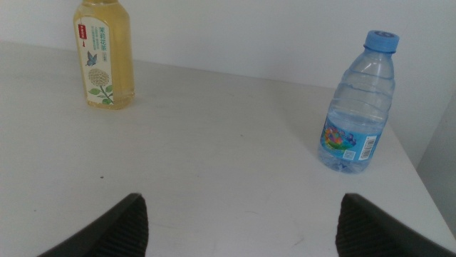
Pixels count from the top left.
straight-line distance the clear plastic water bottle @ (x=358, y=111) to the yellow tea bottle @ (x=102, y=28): 31.9 cm
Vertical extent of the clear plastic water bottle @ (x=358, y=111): 16.8 cm
